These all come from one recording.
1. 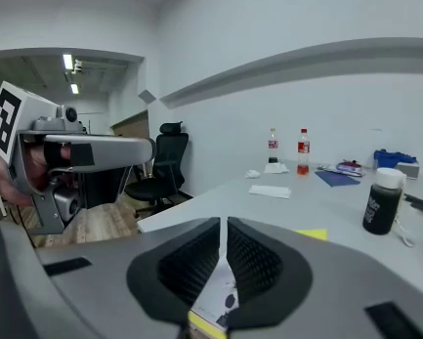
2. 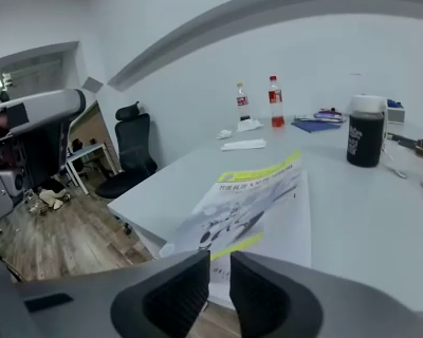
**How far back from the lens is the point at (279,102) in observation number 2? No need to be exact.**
0.7 m

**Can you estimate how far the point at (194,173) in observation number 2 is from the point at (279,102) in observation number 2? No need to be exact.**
0.5 m

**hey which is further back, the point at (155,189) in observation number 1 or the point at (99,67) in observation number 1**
The point at (99,67) in observation number 1

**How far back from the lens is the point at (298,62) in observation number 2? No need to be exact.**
0.8 m

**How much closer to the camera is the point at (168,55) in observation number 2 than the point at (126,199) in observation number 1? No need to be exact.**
1.0 m

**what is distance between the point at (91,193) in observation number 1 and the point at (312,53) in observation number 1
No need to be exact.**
1.2 m

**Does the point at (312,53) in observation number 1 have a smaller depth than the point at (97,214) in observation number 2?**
Yes

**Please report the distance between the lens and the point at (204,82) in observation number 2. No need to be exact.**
1.2 m

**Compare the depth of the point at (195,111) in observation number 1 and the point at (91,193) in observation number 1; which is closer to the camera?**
The point at (91,193) in observation number 1

